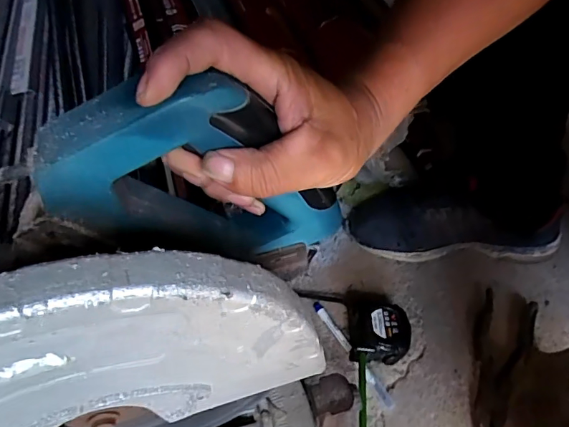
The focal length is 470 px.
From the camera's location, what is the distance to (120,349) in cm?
21.7

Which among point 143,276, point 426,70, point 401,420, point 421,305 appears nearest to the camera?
point 143,276

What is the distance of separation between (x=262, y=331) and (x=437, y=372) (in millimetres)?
371

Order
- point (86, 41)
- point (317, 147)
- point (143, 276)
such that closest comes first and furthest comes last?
point (143, 276) → point (317, 147) → point (86, 41)

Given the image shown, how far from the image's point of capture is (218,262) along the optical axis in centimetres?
21.3

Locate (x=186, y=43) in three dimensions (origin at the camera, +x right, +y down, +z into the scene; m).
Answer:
(-0.045, -0.078, 0.214)

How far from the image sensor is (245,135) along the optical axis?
250mm

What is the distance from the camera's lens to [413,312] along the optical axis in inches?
22.98

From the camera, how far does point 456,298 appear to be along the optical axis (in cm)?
61.3

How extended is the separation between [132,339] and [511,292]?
0.547 m

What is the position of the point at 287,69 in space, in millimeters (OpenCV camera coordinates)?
(2, -78, 250)

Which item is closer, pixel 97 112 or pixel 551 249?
pixel 97 112

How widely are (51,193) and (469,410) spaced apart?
0.479 meters

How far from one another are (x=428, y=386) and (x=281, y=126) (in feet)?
1.325

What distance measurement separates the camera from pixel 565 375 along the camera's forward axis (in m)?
0.509

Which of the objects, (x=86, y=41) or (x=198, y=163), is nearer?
(x=198, y=163)

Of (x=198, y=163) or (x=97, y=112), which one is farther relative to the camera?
(x=198, y=163)

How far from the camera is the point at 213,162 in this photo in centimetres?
24.5

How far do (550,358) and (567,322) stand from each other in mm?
86

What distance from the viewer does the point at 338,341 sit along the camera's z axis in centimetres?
55.1

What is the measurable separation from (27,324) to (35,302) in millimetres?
11

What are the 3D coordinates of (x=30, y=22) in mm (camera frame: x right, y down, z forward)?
(-478, -359, 876)

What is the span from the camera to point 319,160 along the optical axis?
0.825ft
